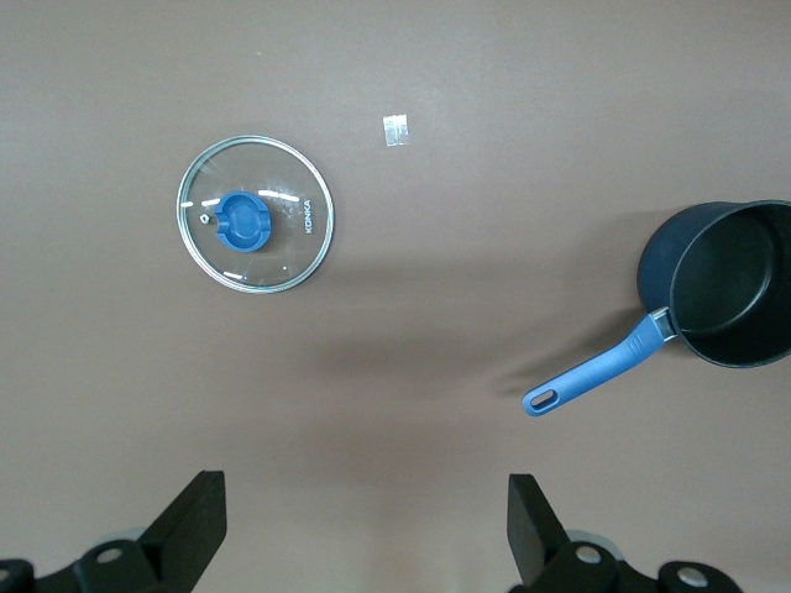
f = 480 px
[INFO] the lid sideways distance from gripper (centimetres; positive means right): -13
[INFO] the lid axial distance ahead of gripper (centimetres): 33
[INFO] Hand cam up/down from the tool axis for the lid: up
